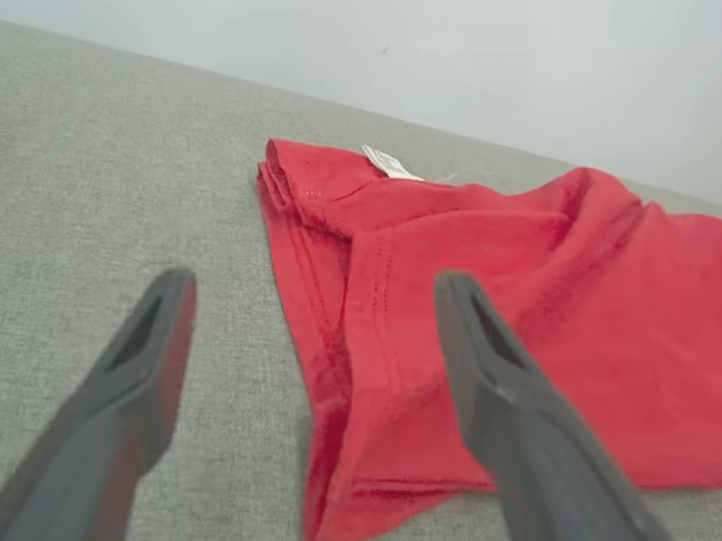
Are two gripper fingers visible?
Yes, two gripper fingers are visible.

How far is the spot at pixel <144, 209> from me, looking through this camera, in centimetres?
Somewhere near 25.5 centimetres.

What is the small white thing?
A fabric tag

Find the distance between the red hem seen at <352, 393> and the camera. Answer in centimetres.
It's about 19.2 centimetres away.

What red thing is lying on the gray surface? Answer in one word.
Cloth

